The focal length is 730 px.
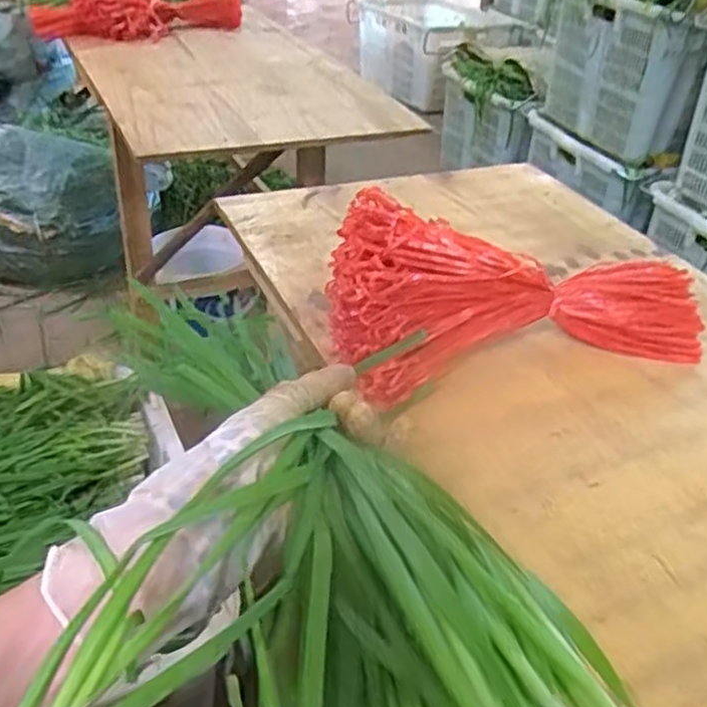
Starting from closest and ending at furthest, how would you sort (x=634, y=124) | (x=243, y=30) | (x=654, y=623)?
(x=654, y=623)
(x=243, y=30)
(x=634, y=124)

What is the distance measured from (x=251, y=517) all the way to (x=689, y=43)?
1679mm

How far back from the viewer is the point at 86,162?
68.25 inches

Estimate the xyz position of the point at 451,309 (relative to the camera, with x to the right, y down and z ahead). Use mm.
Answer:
(81, -36, 599)

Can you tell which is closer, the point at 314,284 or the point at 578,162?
the point at 314,284

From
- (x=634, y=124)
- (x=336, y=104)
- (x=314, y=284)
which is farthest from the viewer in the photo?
(x=634, y=124)

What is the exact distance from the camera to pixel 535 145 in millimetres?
2077

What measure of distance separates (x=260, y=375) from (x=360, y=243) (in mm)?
198

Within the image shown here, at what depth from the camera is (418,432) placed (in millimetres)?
547

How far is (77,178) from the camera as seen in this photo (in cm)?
174.5

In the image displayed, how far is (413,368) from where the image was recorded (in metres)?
0.574

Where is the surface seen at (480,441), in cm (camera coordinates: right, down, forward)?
(9.5, 6.6, 54.3)

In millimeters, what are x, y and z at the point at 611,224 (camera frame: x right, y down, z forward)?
(312, -156, 879)

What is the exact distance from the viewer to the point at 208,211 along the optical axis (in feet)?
4.492

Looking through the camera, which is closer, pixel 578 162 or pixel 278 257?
pixel 278 257

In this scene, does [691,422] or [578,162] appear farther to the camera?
[578,162]

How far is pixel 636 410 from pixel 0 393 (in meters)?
0.724

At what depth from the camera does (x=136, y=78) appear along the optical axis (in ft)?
4.012

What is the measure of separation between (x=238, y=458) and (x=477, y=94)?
219.9 cm

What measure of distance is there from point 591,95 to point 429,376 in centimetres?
152.9

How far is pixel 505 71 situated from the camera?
2.210 meters

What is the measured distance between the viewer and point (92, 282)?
1761mm

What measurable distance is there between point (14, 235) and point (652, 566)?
1.647m
